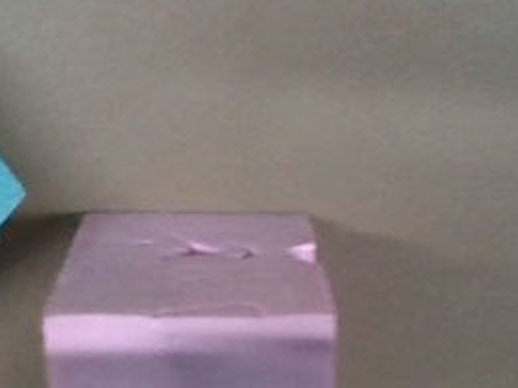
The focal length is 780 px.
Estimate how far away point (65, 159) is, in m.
0.211
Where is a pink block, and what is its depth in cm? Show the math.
Location: (191, 321)
Opposite edges: (49, 377), (333, 377)
Size in the image = 333 - 49 = 284 px
True size: about 6.0 cm
Depth = focal length * true size / size in the image = 780 * 6.0 / 284 = 16.5 cm
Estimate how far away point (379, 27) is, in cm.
20.6
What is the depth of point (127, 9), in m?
0.200
